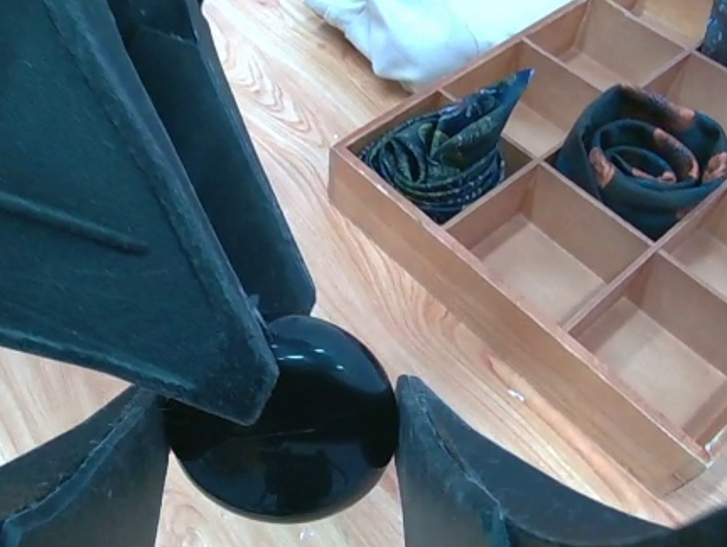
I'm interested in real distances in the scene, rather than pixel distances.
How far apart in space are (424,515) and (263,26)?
50.6cm

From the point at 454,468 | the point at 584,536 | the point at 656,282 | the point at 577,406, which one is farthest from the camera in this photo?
the point at 656,282

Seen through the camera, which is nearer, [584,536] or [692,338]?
[584,536]

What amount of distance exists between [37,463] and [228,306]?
3.9 centimetres

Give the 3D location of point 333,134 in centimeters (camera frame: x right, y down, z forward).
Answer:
(-2.3, -9.9, 47.5)

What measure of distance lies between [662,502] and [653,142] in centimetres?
20.8

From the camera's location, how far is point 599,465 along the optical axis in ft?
1.138

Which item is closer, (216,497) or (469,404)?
(216,497)

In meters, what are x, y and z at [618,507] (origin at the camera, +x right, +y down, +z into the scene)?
(0.128, 0.118, 0.335)

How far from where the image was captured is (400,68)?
0.475m

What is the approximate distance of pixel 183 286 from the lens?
109 millimetres

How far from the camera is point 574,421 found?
1.177 feet

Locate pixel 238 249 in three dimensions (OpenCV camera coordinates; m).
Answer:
(-0.029, -0.006, 0.153)

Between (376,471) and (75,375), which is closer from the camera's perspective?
(376,471)

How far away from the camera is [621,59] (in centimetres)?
51.6

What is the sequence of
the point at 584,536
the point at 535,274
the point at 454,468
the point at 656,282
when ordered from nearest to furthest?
the point at 584,536 < the point at 454,468 < the point at 656,282 < the point at 535,274

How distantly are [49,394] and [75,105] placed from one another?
290 millimetres

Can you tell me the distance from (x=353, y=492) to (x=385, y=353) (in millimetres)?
243

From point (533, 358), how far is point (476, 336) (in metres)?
0.041

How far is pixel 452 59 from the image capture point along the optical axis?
479 mm

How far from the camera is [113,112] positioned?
0.319 feet

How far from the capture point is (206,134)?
5.71 inches

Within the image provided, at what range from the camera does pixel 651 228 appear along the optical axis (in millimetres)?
386
